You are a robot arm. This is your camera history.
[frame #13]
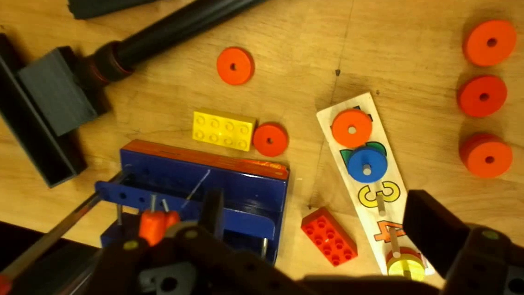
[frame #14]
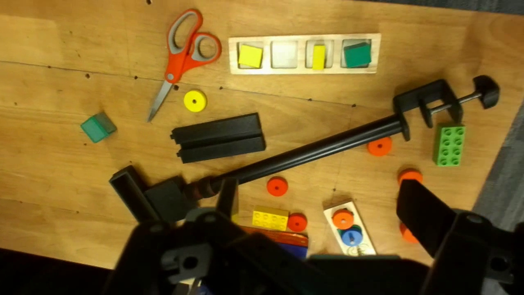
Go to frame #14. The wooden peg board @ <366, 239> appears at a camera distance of 21.6 in.
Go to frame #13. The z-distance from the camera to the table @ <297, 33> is 12.8 in.
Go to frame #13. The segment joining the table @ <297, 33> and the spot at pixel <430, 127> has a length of 6.1 in.
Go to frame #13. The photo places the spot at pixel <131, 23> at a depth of 14.1 in.
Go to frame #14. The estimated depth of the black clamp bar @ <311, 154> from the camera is 18.6 in.
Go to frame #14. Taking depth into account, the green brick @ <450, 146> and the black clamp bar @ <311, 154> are 7.9 in apart.
